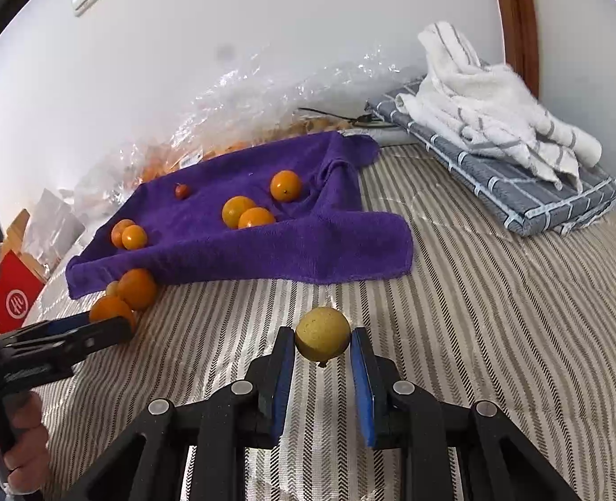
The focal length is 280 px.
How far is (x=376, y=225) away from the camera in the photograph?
175 millimetres

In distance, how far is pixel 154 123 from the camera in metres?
0.48

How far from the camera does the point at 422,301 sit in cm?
15.3

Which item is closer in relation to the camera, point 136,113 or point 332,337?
point 332,337

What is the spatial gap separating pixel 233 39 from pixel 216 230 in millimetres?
378

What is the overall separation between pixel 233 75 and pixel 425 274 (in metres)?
0.43

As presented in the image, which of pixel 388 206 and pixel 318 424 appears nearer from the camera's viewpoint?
pixel 318 424

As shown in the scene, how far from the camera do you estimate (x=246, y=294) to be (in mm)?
197

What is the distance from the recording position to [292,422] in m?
0.12

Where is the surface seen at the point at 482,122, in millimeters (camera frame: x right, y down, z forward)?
(160, -123, 199)

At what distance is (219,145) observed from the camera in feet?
1.40

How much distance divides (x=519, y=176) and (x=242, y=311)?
9.99 inches

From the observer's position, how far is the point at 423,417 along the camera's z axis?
58mm

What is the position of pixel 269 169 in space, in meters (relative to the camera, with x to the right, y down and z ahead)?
(-0.052, -0.107, 0.350)

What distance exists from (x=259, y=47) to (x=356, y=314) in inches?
18.71

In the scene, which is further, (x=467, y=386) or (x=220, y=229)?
(x=220, y=229)

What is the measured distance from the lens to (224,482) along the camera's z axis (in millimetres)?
39

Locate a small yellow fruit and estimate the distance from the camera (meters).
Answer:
[321,333], 0.108 meters
